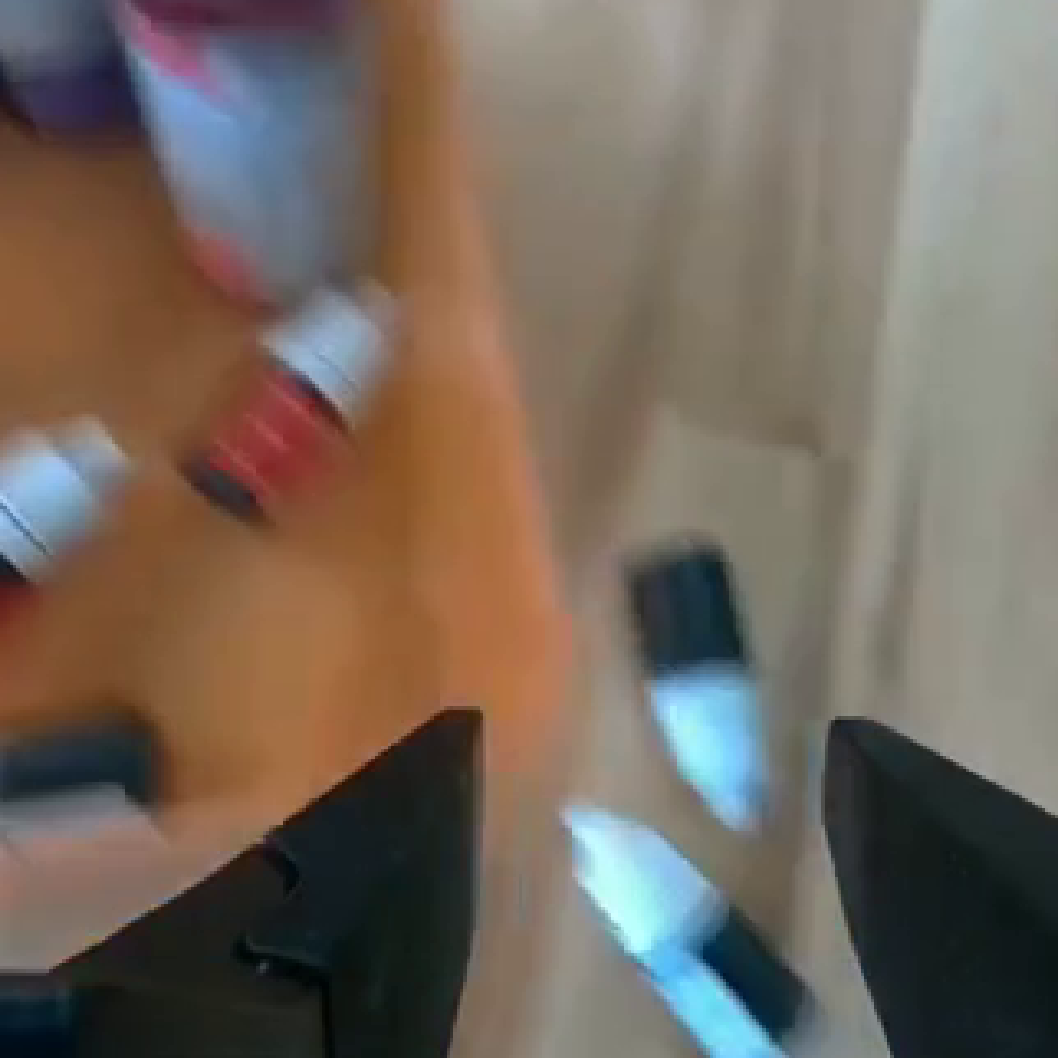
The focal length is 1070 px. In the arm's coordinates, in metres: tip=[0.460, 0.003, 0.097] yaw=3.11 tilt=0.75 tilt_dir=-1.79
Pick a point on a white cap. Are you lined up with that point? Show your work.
White cap: at (648, 888)
Where the gripper would land, going straight down: (562, 870)
Error right in the picture ≈ 0.012 m
Error up in the picture ≈ -0.005 m
Picture right, in the arm's axes = (cos(yaw), sin(yaw)) = (cos(3.11), sin(3.11)) = (-1.000, 0.032)
Picture up, in the arm's axes = (-sin(yaw), cos(yaw)) = (-0.032, -1.000)
Move = error right × picture right + error up × picture up = 0.012 × (-1.000, 0.032) + (-0.005) × (-0.032, -1.000) = (-0.012, 0.005) m
Goal = tip + move = (0.460, 0.003) + (-0.012, 0.005) = (0.448, 0.008) m
Distance to move = √((-0.012)² + 0.005²) = 0.013 m
Lined up (within 0.02 m)? 0.013 < 0.02, so yes
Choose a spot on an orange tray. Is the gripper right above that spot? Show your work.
Orange tray: at (290, 635)
Where the gripper would land, going straight down: (562, 870)
Error right in the picture ≈ -0.049 m
Error up in the picture ≈ 0.039 m
Picture right, in the arm's axes = (cos(yaw), sin(yaw)) = (cos(3.11), sin(3.11)) = (-1.000, 0.032)
Picture up, in the arm's axes = (-sin(yaw), cos(yaw)) = (-0.032, -1.000)
Move = error right × picture right + error up × picture up = -0.049 × (-1.000, 0.032) + 0.039 × (-0.032, -1.000) = (0.048, -0.041) m
Goal = tip + move = (0.460, 0.003) + (0.048, -0.041) = (0.508, -0.038) m
Distance to move = √(0.048² + (-0.041)²) = 0.063 m
Lined up (within 0.02 m)? 0.063 ≥ 0.02, so no
